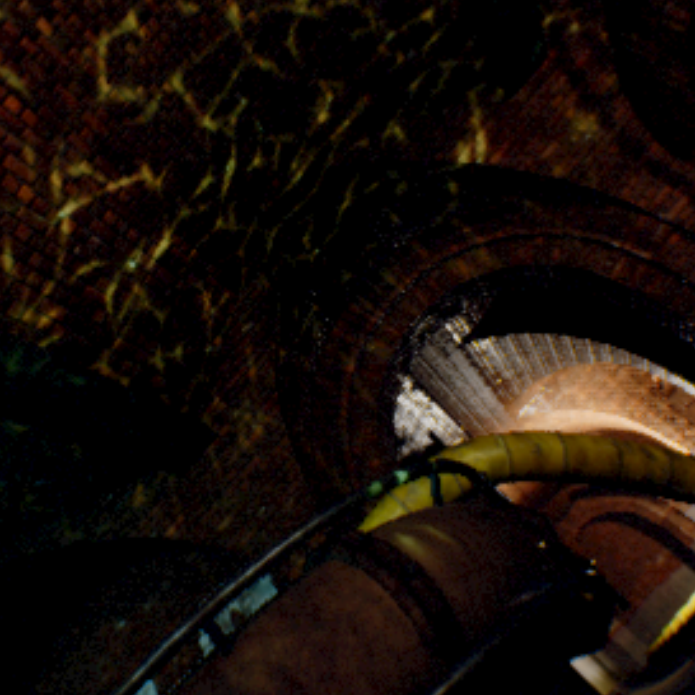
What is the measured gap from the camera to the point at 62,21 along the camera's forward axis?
4.70 metres

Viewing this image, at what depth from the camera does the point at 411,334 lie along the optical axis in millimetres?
9264

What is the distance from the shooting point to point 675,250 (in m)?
8.29

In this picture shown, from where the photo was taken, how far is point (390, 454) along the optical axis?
9169mm

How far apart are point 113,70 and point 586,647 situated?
8.32 metres

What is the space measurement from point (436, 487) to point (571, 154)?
4362 mm

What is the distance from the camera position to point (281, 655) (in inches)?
172

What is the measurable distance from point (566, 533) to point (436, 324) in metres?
19.4

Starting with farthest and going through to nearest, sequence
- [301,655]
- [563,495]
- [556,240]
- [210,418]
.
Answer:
1. [563,495]
2. [556,240]
3. [210,418]
4. [301,655]

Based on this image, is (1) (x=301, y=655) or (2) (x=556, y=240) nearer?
(1) (x=301, y=655)

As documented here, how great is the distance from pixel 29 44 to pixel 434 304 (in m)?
5.52

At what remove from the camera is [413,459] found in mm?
12823

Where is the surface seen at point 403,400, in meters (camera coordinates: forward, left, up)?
(11.90, -0.73, -0.72)

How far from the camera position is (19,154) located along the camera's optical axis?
16.2ft

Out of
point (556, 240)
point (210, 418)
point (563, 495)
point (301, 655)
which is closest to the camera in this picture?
point (301, 655)

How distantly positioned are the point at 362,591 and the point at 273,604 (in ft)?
1.68

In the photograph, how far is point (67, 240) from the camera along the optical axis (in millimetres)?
5596

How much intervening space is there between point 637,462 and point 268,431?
11.1ft

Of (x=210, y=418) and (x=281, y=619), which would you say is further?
(x=210, y=418)

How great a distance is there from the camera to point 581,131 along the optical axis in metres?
8.45

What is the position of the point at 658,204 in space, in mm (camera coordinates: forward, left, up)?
(8317, -2985, 1430)

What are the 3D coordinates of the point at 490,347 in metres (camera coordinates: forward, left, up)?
(13.02, -2.13, 0.05)
